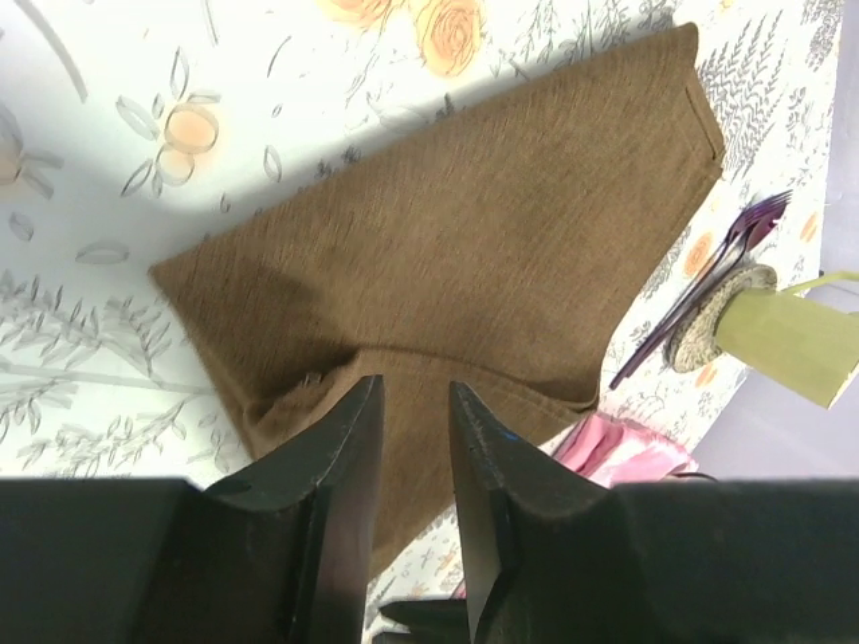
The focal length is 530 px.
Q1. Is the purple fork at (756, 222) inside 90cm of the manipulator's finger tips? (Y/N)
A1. Y

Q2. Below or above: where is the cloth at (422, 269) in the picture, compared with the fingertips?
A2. above

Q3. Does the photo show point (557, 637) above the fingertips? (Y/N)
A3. N

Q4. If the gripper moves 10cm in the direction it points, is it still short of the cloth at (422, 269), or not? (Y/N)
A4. N

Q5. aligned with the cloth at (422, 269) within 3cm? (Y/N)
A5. Y

